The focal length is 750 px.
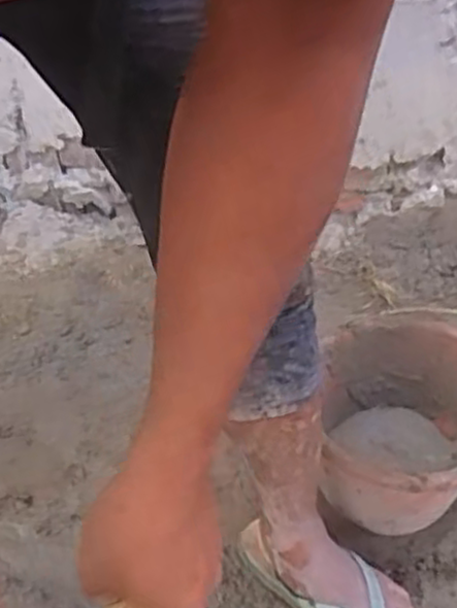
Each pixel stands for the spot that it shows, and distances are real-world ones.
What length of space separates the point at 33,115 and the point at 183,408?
1.088 metres

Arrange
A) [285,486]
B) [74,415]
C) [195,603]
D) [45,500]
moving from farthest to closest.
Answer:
[74,415], [45,500], [285,486], [195,603]

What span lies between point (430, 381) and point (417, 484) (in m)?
0.265

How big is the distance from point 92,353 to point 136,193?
0.598 metres

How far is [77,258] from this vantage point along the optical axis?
1.375 m

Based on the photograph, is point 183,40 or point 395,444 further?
point 395,444

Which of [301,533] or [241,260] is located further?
[301,533]

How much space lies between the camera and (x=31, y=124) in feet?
4.466

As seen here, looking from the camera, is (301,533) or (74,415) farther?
(74,415)

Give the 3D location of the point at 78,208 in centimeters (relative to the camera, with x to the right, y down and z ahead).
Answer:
(-28.6, -18.1, 144.5)

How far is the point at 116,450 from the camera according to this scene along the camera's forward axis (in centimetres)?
107.1

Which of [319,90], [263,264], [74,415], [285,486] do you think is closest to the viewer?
[319,90]

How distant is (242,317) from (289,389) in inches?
14.84

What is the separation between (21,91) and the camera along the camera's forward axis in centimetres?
132.0

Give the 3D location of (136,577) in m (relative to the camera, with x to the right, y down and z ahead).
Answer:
(-0.050, 0.150, 0.401)

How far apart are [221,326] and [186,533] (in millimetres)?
118

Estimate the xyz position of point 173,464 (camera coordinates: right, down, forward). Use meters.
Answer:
(-0.029, 0.084, 0.387)

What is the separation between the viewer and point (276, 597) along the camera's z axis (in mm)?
910

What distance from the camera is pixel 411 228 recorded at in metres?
1.423

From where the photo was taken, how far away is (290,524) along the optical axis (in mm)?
854

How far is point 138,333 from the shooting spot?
1255 millimetres

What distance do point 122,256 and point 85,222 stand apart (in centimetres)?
11.1

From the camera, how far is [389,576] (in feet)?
3.057
